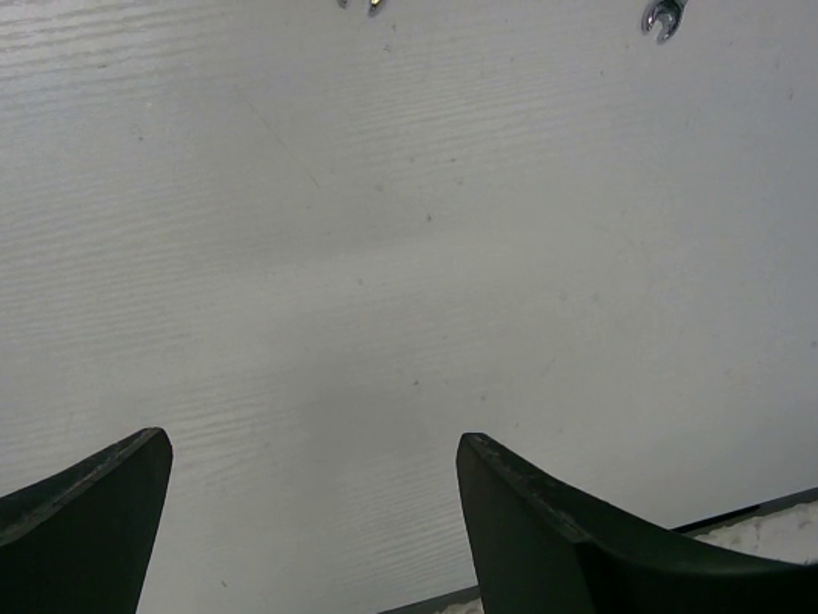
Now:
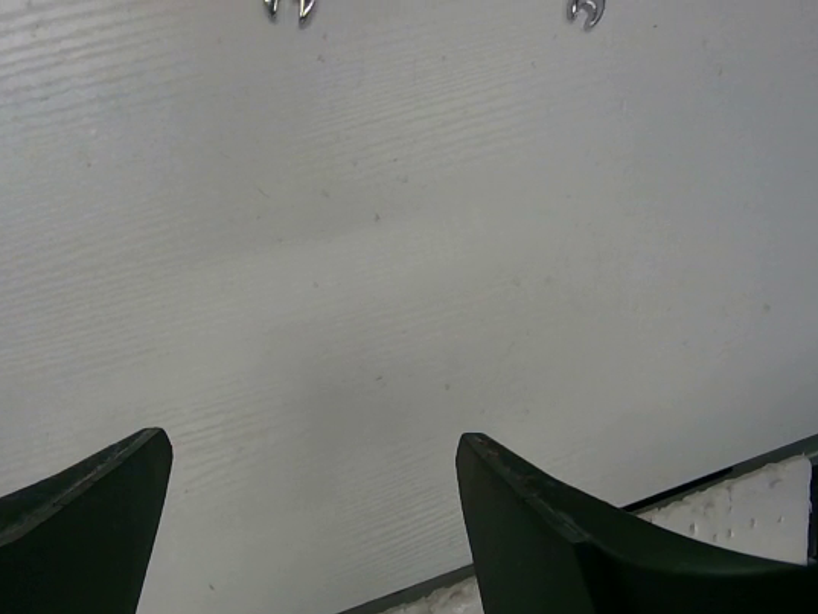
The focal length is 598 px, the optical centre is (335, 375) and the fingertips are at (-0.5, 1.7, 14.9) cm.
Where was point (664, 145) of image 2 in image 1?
[727, 168]
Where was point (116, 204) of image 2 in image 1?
[165, 182]
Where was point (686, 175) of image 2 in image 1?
[746, 201]
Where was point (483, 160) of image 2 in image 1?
[542, 168]
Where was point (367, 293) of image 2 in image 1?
[412, 294]
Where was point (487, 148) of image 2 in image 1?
[548, 155]
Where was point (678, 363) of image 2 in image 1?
[718, 392]
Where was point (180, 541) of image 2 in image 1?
[195, 535]
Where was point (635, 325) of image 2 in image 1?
[679, 350]
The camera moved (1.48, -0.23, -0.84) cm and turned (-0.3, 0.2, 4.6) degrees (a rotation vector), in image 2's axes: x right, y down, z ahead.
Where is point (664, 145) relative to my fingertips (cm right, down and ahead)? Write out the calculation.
Same point in image 1: (727, 168)
Lens distortion: small
Corrected for the turn = (727, 168) rotated by (0.3, -0.2, -4.6) degrees = (707, 134)
Disparity in x = 707 − 664 = 43 px
Pixels from centre = 707 − 335 = 372 px
Depth = (focal length × move right − pixels from centre × move ahead) ÷ disparity = (598 × 1.48 − 372 × (-0.84)) ÷ 43 = (885.04 − (-312.48)) ÷ 43 = 1197.52 ÷ 43 = 27.8 cm
Right of the camera ≈ 15.5 cm
Down from the camera ≈ -10.9 cm
Offset = (right, down, depth) − fingertips = (15.5, -10.9, 27.8) − (-0.5, 1.7, 14.9) = (16.0, -12.6, 12.9) cm
Between the fingers? no
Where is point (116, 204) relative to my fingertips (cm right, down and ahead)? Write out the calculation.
Same point in image 1: (165, 182)
Lens distortion: small
Corrected for the turn = (165, 182) rotated by (0.3, -0.2, -4.6) degrees = (147, 193)
Disparity in x = 147 − 116 = 31 px
Pixels from centre = 147 − 335 = -188 px
Depth = (focal length × move right − pixels from centre × move ahead) ÷ disparity = (598 × 1.48 − (-188) × (-0.84)) ÷ 31 = (885.04 − 157.92) ÷ 31 = 727.12 ÷ 31 = 23.5 cm
Right of the camera = (x − centre x) × depth ÷ focal length = (116 − 335) × 23.5 ÷ 598 = -8.6 cm
Down from the camera = (y − centre y) × depth ÷ focal length = (204 − 375) × 23.5 ÷ 598 = -6.7 cm
Offset = (right, down, depth) − fingertips = (-8.6, -6.7, 23.5) − (-0.5, 1.7, 14.9) = (-8.1, -8.4, 8.6) cm
Between the fingers? no
